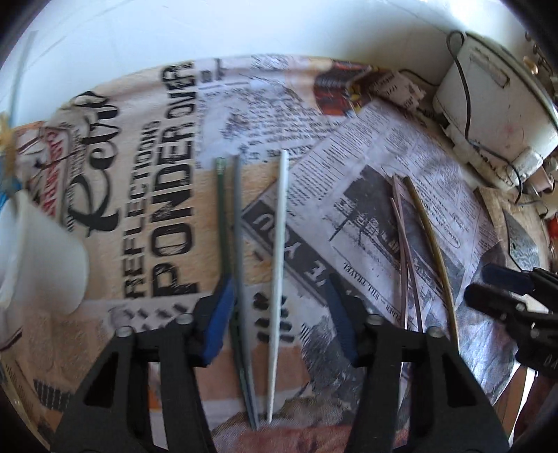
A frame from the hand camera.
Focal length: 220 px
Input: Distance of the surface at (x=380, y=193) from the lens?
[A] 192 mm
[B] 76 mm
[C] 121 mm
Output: A
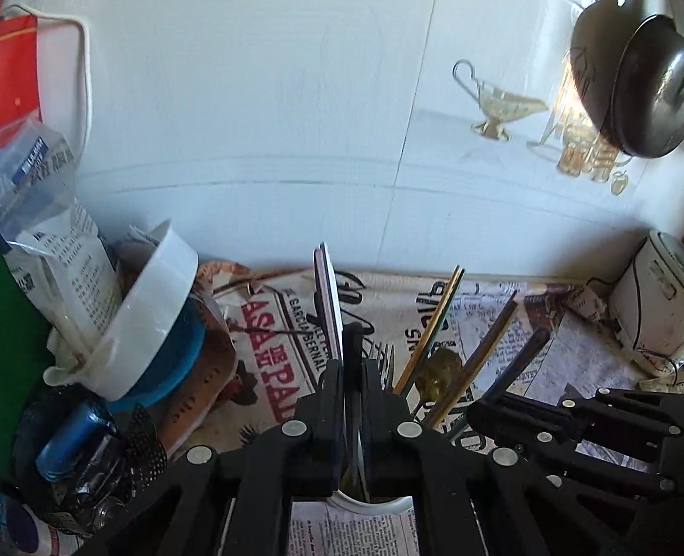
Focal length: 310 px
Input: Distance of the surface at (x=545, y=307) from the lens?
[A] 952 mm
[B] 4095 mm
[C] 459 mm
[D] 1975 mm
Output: C
